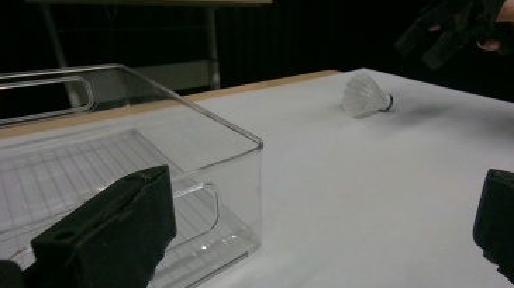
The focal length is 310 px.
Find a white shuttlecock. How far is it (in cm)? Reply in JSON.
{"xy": [365, 100], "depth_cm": 44.4}
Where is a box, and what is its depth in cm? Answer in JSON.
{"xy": [93, 124], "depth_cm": 34.8}
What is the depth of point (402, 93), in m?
0.56
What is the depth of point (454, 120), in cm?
45.3
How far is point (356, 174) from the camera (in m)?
0.30
